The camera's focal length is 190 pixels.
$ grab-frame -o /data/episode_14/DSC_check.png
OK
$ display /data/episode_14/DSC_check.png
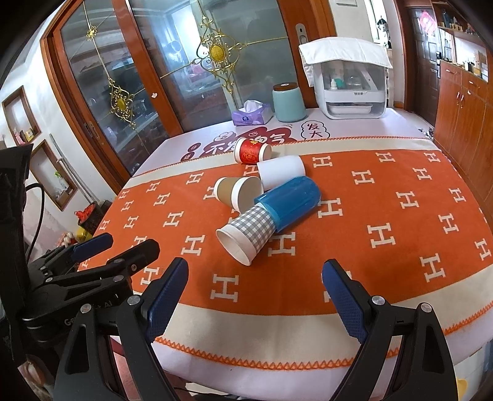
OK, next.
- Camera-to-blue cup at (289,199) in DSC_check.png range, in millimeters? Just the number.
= 303
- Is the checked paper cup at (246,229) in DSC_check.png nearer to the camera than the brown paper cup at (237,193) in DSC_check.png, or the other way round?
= checked paper cup
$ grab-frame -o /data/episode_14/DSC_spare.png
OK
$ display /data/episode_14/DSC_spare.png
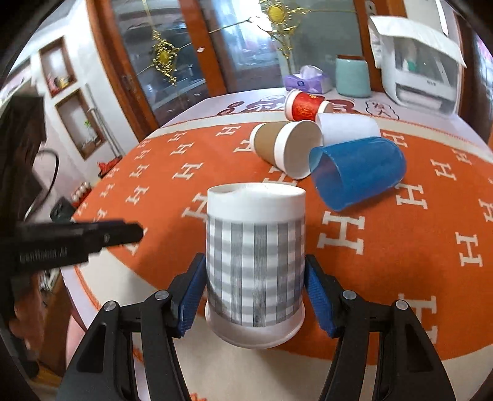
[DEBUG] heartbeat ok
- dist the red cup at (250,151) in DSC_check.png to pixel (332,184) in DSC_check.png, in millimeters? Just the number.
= 207
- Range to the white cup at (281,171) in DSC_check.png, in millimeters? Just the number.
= 367
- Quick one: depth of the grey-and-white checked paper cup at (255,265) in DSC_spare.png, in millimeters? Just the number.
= 83
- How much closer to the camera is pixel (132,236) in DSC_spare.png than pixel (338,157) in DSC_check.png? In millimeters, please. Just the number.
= 289
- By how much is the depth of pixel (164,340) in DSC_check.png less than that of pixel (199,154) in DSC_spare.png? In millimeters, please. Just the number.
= 113
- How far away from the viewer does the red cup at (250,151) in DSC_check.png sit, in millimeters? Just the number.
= 445
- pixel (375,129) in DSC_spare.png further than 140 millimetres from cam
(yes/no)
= yes
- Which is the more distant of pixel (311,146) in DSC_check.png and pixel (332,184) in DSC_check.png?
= pixel (311,146) in DSC_check.png
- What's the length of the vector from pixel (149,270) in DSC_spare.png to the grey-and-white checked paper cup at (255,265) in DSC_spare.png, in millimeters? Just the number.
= 171
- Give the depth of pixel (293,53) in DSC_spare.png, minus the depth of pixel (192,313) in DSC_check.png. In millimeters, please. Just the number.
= 271
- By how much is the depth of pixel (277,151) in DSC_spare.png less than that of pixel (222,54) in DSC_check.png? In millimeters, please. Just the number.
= 370
